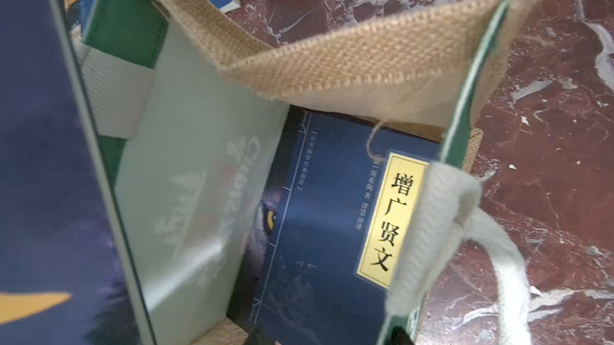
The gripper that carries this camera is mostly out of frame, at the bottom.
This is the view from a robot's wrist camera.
Tool tip up/down in camera frame to the canvas bag @ x=386, y=70:
up
the canvas bag @ x=386, y=70 L/R of the jaws:
right
lateral move to align with the navy book @ x=321, y=253 (meters):
0.004 to the left
the canvas bag @ x=386, y=70 range from camera (meters):
0.102
